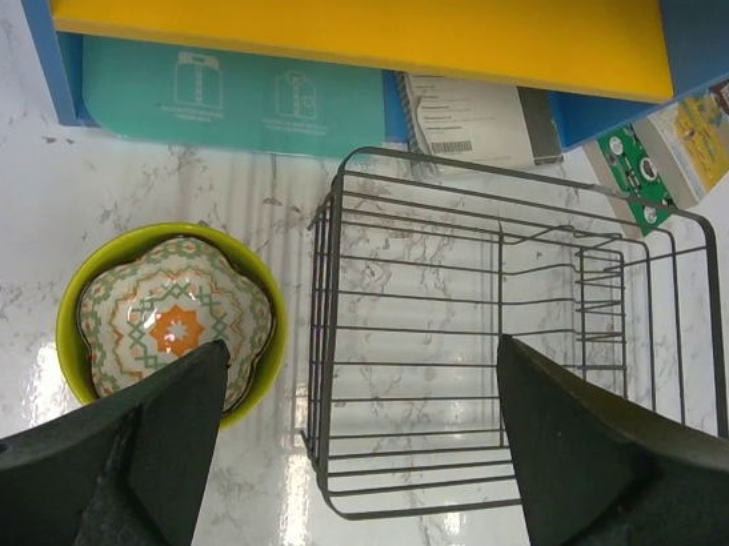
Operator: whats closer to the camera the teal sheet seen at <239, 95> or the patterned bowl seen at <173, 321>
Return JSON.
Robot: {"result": "patterned bowl"}
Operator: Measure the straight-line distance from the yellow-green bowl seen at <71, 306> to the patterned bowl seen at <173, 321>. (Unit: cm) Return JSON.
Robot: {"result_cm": 5.6}
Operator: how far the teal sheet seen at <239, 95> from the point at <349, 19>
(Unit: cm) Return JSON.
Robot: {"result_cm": 13.9}
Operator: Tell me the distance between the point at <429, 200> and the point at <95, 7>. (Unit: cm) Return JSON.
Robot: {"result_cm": 32.7}
